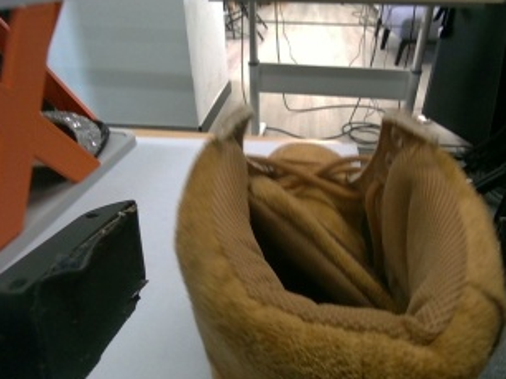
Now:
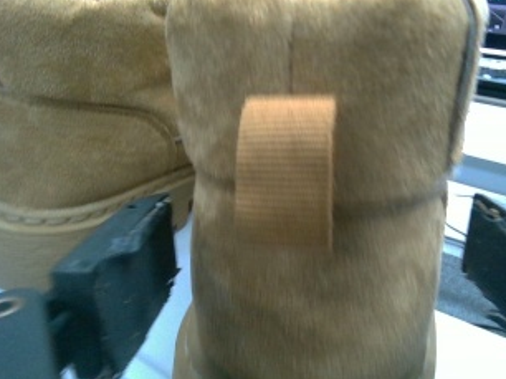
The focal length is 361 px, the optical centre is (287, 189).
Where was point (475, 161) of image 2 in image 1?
[299, 69]
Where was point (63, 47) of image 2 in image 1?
out of view
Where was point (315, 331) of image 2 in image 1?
out of view
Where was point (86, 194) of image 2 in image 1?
out of view
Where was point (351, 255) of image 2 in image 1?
out of view
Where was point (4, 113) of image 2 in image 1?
out of view
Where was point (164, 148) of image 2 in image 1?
out of view
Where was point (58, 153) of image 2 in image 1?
out of view
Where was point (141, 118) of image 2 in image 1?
out of view
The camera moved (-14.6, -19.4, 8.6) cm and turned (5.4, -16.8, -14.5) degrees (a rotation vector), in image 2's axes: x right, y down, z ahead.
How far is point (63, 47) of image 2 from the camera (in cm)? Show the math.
In image 1: out of view, so can't triangulate
Depth ≈ 13.7 cm
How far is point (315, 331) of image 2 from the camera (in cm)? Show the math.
In image 1: out of view, so can't triangulate
Depth ≈ 6.8 cm
